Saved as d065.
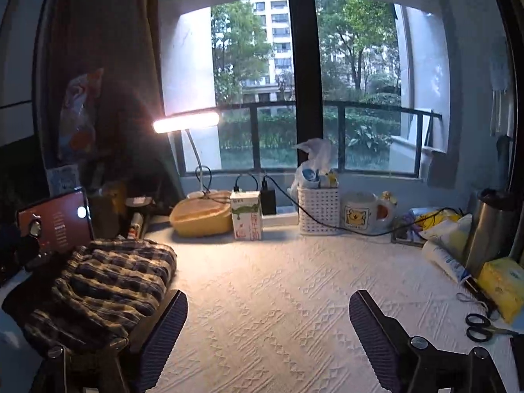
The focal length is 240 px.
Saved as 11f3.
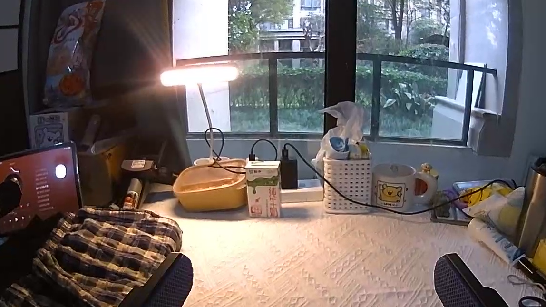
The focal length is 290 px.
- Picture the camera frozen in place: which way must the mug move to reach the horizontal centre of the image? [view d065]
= left
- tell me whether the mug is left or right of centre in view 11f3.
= right
